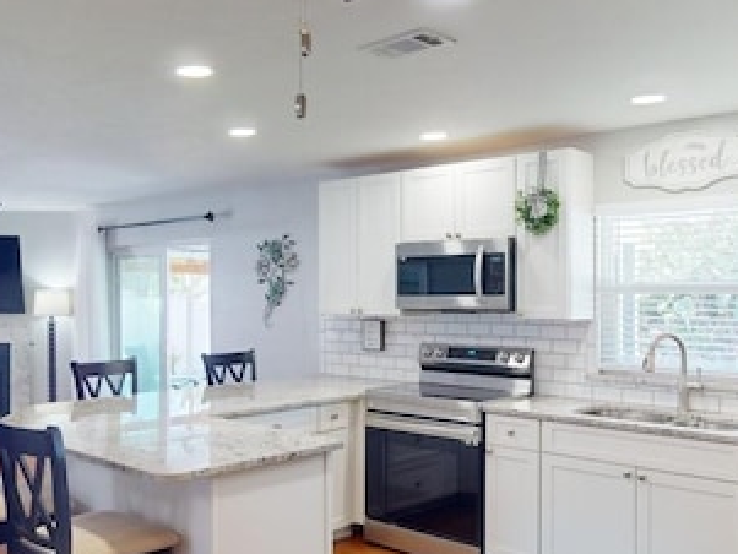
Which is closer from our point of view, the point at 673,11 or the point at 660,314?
the point at 673,11

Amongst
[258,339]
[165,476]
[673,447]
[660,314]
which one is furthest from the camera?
[258,339]

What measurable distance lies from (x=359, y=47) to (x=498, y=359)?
7.76ft

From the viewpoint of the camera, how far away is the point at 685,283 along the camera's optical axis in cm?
423

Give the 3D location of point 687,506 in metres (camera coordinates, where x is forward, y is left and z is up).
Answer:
(3.60, -1.36, -1.00)

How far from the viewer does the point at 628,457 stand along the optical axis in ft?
12.3

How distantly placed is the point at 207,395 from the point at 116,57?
207 cm

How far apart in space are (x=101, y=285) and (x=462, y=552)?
4804 millimetres

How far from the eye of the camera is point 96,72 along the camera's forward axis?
10.1ft

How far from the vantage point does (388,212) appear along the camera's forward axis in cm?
495

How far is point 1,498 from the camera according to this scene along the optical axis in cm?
292

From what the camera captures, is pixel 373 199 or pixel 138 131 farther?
pixel 373 199

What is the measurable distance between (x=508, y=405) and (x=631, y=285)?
934 mm

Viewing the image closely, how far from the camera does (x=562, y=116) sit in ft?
13.3

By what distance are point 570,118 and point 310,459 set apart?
2.26m

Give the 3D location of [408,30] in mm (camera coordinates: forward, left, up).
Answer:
(2750, -120, 842)

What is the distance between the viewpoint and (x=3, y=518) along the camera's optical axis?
2.78 m

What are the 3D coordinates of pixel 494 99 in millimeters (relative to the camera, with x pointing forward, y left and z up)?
(3705, -548, 807)

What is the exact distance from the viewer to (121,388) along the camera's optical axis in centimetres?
481

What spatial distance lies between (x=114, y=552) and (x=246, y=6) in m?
1.80

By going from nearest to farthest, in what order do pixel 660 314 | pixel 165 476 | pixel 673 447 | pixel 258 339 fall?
pixel 165 476
pixel 673 447
pixel 660 314
pixel 258 339

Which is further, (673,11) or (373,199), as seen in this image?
(373,199)

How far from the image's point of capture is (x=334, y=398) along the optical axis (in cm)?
455
